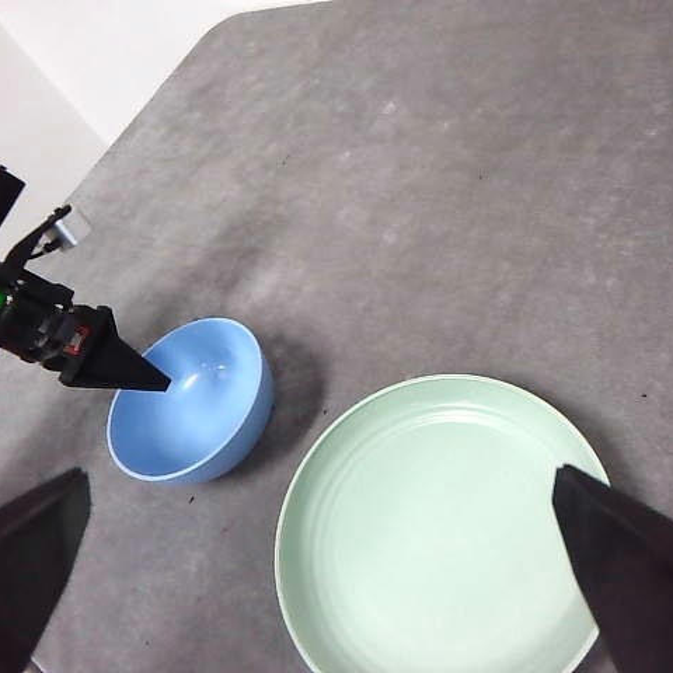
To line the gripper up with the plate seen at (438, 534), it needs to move 0.070 metres to the right.
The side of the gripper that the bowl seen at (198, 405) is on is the left.
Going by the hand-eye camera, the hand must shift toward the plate down.
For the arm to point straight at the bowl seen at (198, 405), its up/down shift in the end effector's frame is 0.171 metres down.
